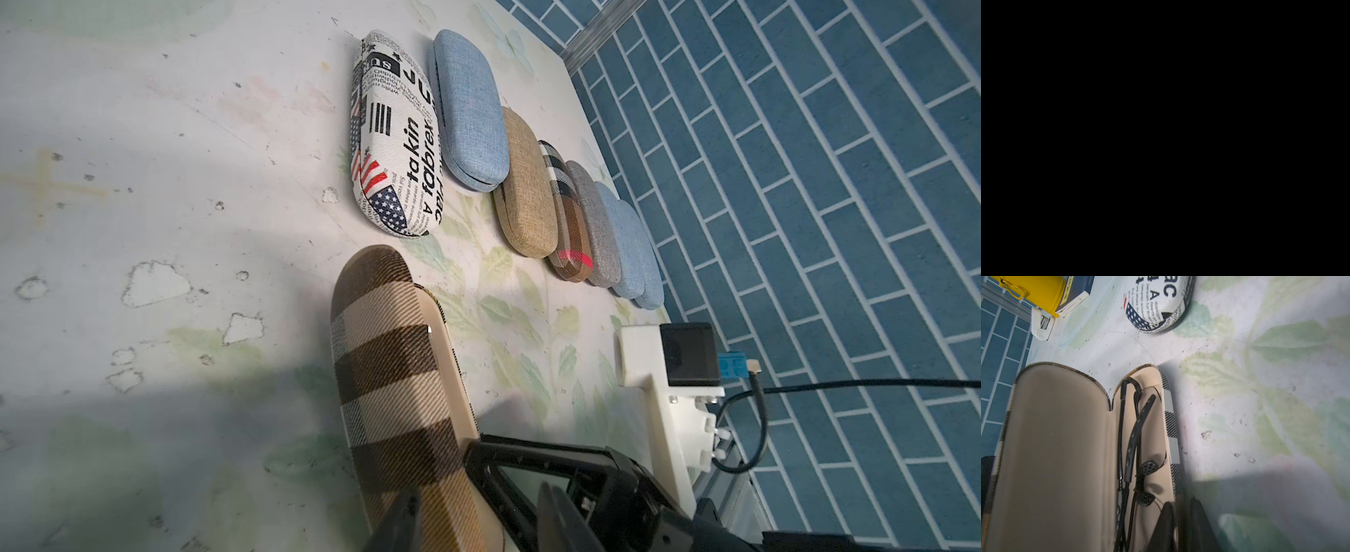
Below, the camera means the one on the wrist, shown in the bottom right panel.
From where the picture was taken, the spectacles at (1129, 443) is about 116 millimeters away.
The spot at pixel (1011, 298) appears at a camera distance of 597 millimeters.
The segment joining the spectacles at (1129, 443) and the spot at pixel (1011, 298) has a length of 799 millimeters.
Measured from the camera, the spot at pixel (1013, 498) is 90 millimeters away.
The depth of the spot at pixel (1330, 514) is 59 millimeters.
